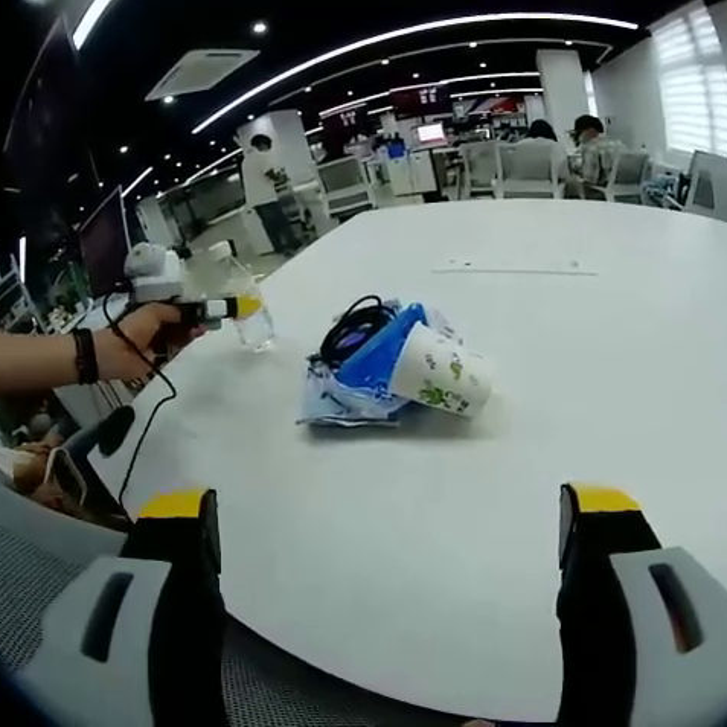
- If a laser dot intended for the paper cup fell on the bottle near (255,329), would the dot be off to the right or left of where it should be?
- Left.
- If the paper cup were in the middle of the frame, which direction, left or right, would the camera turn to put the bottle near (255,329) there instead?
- Left.
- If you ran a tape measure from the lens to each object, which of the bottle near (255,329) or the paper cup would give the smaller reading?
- The paper cup.
